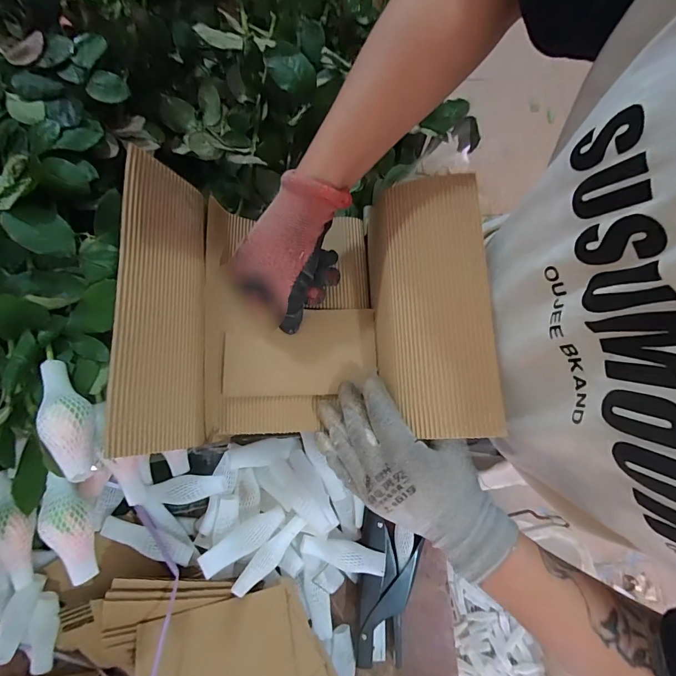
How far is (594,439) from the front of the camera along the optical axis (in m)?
0.211

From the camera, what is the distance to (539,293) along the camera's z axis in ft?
0.796

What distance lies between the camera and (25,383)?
0.286 meters

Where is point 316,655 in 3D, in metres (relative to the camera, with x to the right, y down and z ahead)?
(-0.020, 0.290, 0.344)

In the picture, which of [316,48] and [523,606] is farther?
[316,48]

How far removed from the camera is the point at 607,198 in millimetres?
188

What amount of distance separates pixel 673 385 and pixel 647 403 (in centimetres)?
1.5

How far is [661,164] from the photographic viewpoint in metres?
0.161

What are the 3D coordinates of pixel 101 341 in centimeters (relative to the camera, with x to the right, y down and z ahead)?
(-18.4, 0.3, 29.4)

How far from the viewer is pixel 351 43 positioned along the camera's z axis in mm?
557

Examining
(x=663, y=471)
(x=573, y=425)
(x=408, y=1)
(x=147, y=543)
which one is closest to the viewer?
(x=663, y=471)

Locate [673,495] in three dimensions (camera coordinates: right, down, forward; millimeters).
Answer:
(153, 72, 172)

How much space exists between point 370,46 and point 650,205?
0.682 feet

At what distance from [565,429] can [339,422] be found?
0.163 m

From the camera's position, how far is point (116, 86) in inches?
14.68

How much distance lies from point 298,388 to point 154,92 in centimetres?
41.8

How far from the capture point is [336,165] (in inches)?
10.98

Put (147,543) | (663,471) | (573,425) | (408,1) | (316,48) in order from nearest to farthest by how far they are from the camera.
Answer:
(663,471)
(573,425)
(408,1)
(147,543)
(316,48)

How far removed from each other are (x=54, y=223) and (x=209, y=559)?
1.071ft

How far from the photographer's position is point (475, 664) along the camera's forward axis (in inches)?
44.70

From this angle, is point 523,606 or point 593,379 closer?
point 593,379

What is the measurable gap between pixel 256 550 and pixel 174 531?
92 millimetres
